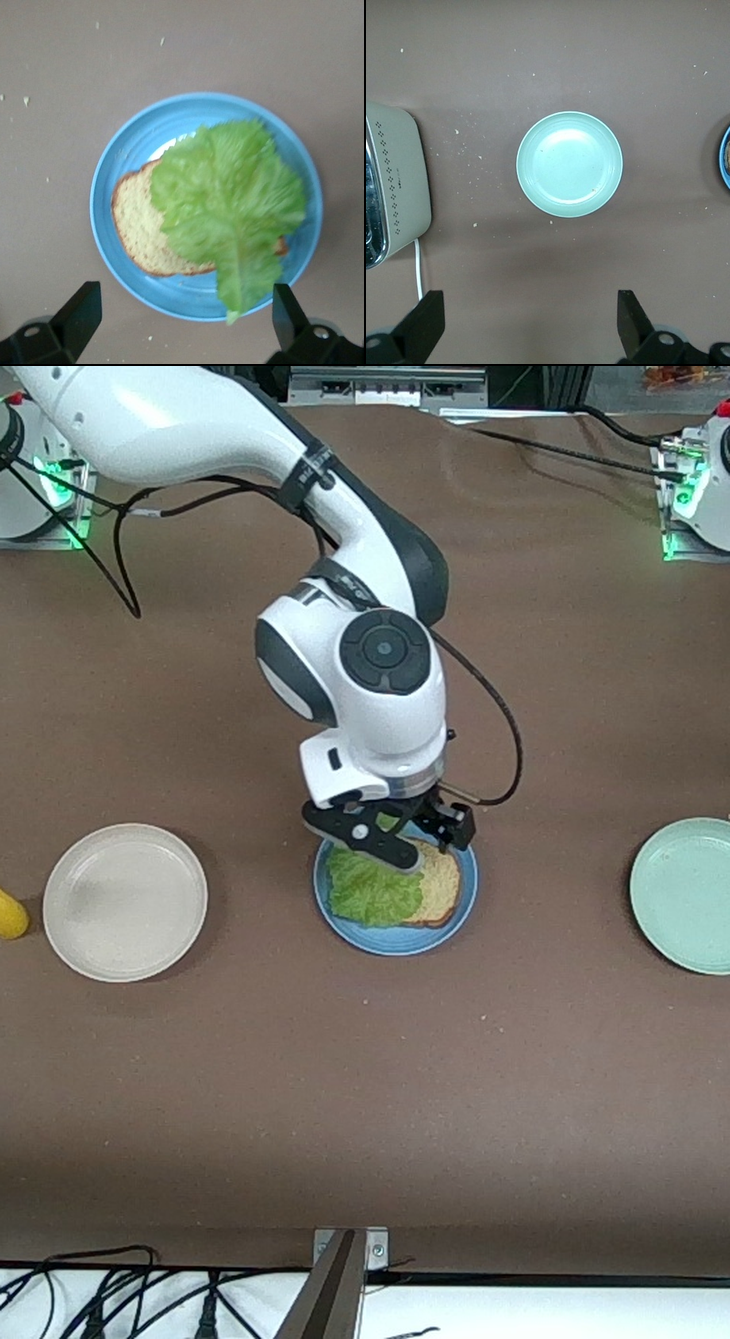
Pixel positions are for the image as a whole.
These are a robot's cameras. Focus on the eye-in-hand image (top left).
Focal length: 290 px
The gripper tips — how far from the bread at pixel (x=136, y=228)? I need it in m.
Answer:
0.112
The leaf at pixel (x=230, y=200): offset from the fingertips, in the hand frame? I need it in m.
Answer:
right: 0.028; up: 0.037; forward: 0.076
